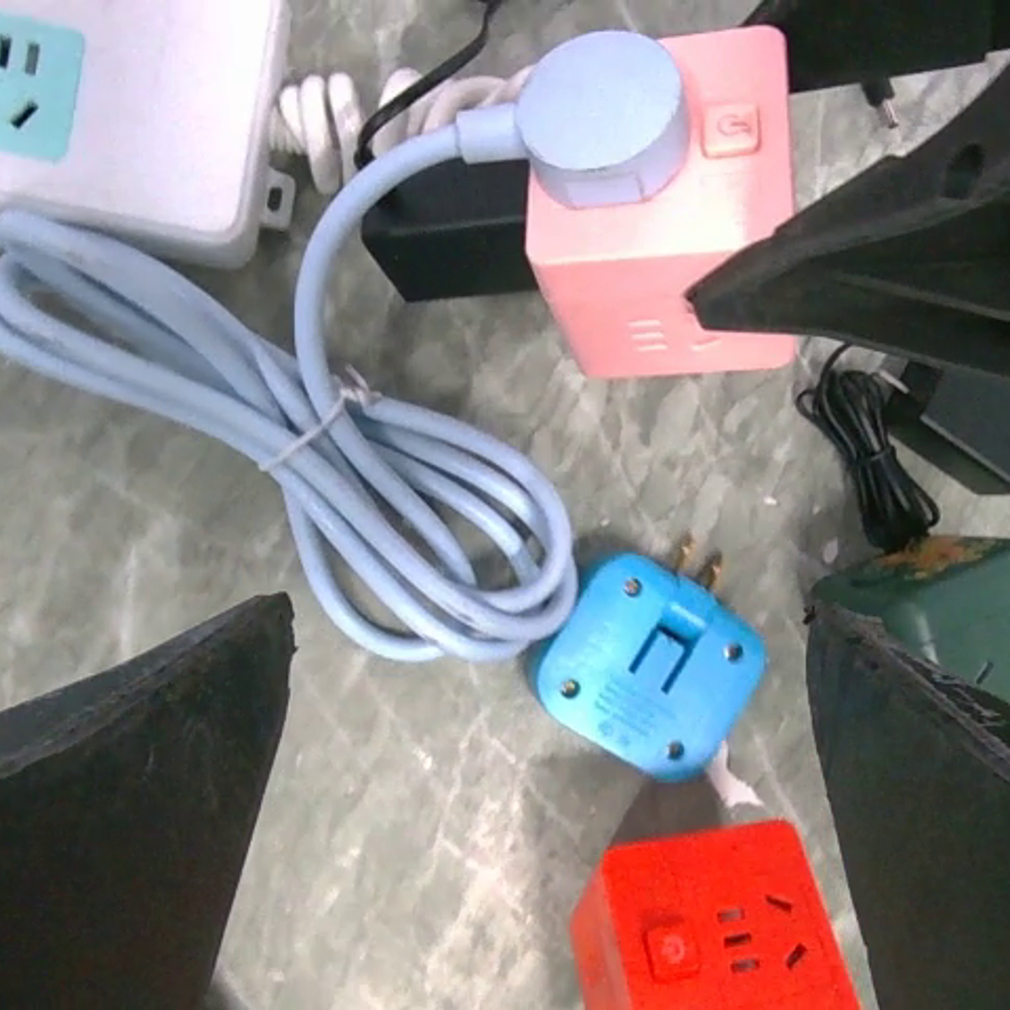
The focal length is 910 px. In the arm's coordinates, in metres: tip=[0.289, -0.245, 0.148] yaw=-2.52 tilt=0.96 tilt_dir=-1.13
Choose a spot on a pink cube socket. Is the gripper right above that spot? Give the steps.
Pink cube socket: at (621, 257)
Going straight down, the gripper lands at: (462, 589)
Offset right in the picture ≈ 0.024 m
Offset up in the picture ≈ 0.074 m
Picture right, in the arm's axes = (cos(yaw), sin(yaw)) = (cos(-2.52), sin(-2.52)) = (-0.813, -0.582)
Picture up, in the arm's axes = (-sin(yaw), cos(yaw)) = (0.582, -0.813)
Move = offset right * picture right + offset up * picture up = 0.024 * (-0.813, -0.582) + 0.074 * (0.582, -0.813) = (0.024, -0.074) m
Goal = tip + move = (0.289, -0.245) + (0.024, -0.074) = (0.313, -0.319) m
Distance to move = sqrt(0.024^2 + (-0.074)^2) = 0.078 m
Lined up (within 0.02 m)? 0.078 >= 0.02, so no
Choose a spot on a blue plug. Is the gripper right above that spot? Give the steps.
Blue plug: at (644, 674)
Going straight down, the gripper lands at: (462, 589)
Offset right in the picture ≈ 0.057 m
Offset up in the picture ≈ -0.026 m
Picture right, in the arm's axes = (cos(yaw), sin(yaw)) = (cos(-2.52), sin(-2.52)) = (-0.813, -0.582)
Picture up, in the arm's axes = (-sin(yaw), cos(yaw)) = (0.582, -0.813)
Move = offset right * picture right + offset up * picture up = 0.057 * (-0.813, -0.582) + (-0.026) * (0.582, -0.813) = (-0.061, -0.012) m
Goal = tip + move = (0.289, -0.245) + (-0.061, -0.012) = (0.228, -0.257) m
Distance to move = sqrt((-0.061)^2 + (-0.012)^2) = 0.062 m
Lined up (within 0.02 m)? 0.062 >= 0.02, so no
